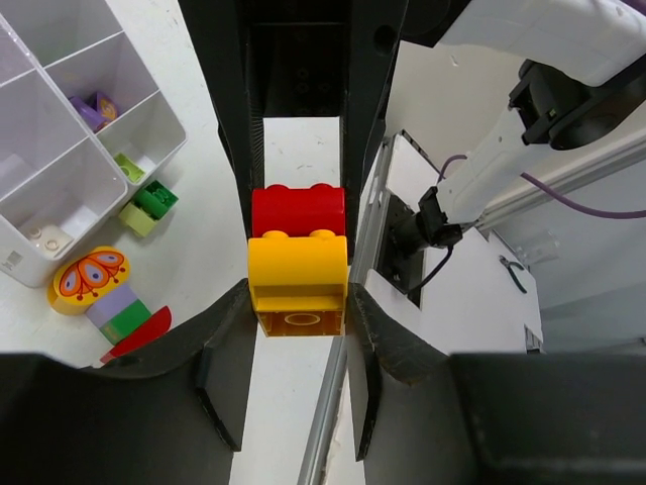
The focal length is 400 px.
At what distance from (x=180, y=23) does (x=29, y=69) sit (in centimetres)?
34.6

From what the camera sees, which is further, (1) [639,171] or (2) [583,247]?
(2) [583,247]

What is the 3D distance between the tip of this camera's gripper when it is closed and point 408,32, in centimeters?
16.5

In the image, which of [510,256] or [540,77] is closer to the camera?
[540,77]

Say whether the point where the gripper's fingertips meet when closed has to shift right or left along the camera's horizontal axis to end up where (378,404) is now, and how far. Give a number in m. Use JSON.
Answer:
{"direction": "right", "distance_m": 0.017}

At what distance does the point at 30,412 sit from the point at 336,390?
49.2 cm

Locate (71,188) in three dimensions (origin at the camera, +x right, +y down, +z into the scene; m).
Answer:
(-0.226, -0.054, 0.363)

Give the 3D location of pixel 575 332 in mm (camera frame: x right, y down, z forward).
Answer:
(1389, 461, 2091)

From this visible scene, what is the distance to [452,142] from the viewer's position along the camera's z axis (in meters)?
0.890

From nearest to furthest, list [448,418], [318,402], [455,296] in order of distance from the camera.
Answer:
1. [448,418]
2. [318,402]
3. [455,296]

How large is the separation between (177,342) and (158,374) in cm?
2.7

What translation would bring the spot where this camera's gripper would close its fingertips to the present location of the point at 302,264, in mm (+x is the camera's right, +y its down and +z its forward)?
(1, -11, -23)

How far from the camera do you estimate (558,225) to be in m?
1.029

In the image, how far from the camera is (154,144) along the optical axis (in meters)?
0.424

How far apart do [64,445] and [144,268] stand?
1.257 feet

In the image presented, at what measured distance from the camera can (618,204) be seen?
85.8 centimetres

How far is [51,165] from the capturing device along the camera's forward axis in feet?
0.944

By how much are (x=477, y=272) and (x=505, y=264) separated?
17.2cm

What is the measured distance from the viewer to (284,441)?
1.390 ft

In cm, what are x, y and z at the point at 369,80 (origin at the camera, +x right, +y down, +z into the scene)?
(1.8, -5.5, 13.1)

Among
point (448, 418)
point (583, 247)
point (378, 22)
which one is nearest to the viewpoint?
point (448, 418)

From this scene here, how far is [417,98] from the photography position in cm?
83.4

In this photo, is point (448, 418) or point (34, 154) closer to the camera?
point (448, 418)

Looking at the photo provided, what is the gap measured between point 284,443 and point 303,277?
14.12 inches

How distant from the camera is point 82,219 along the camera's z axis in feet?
1.216

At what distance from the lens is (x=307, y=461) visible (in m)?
0.433

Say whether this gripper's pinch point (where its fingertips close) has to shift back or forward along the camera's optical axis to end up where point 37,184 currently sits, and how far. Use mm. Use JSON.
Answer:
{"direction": "forward", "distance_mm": 141}
